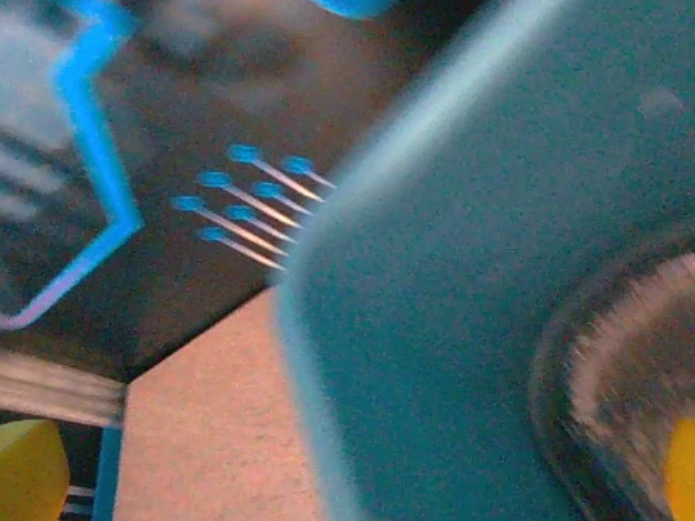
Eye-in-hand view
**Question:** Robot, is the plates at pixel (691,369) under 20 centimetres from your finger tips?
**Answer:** no

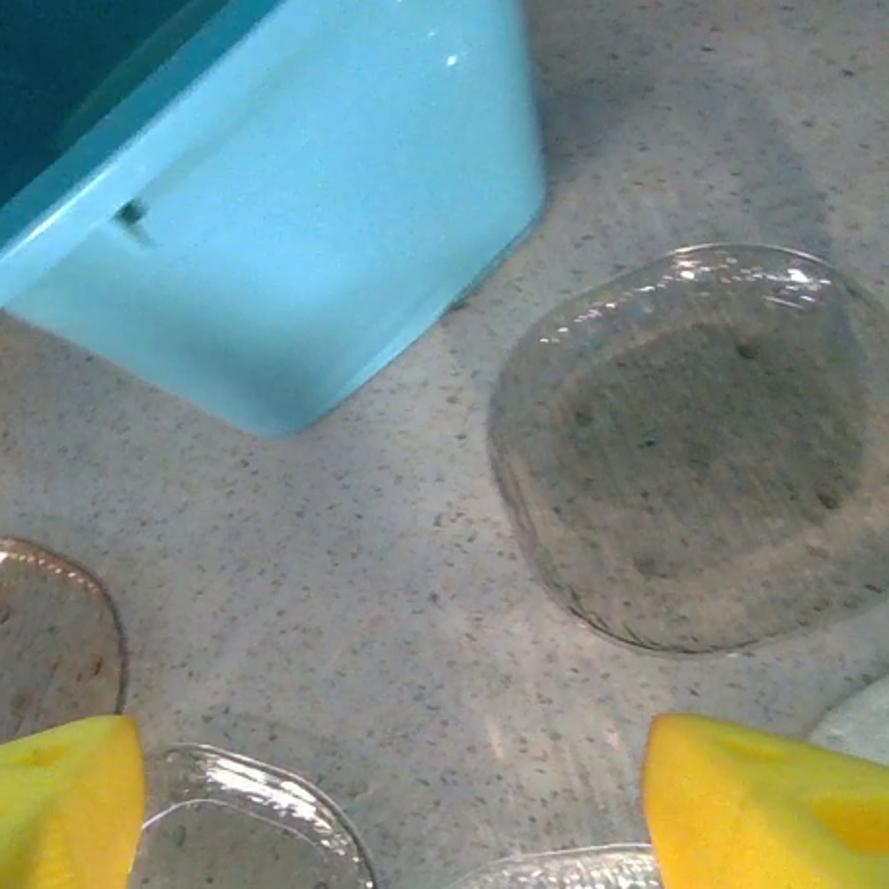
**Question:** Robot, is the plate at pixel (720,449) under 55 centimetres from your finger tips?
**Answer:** yes

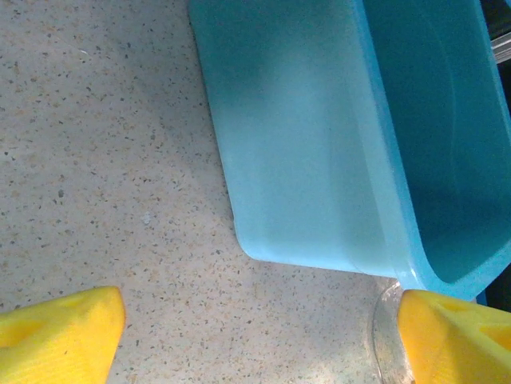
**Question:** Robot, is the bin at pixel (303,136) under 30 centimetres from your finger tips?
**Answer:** yes

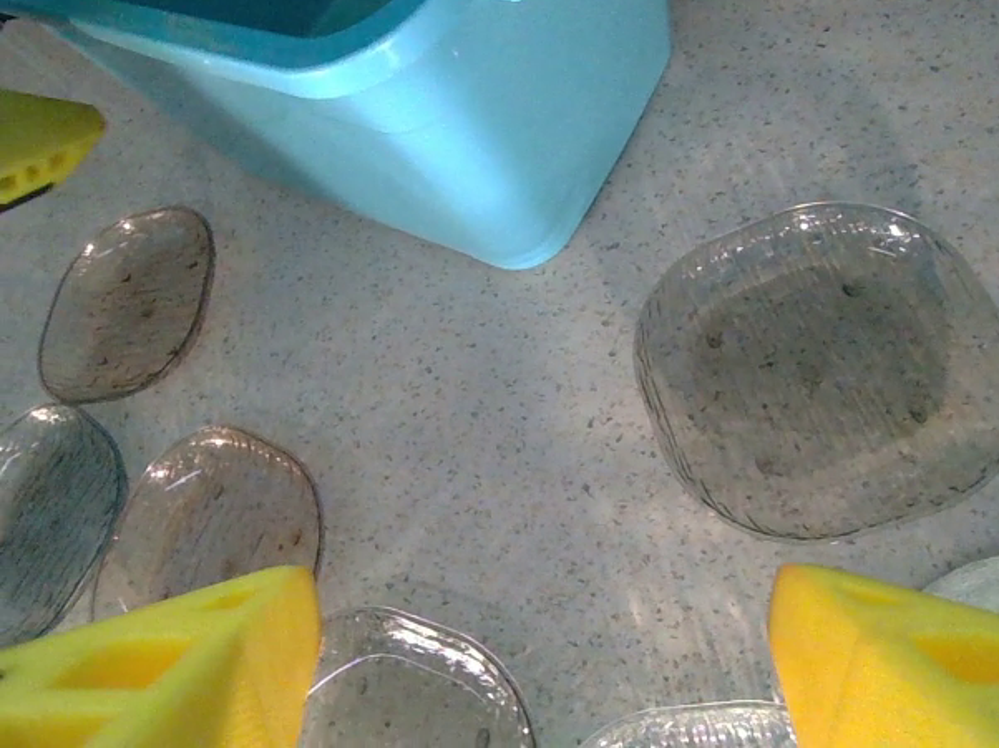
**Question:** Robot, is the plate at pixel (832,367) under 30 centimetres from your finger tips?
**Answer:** yes

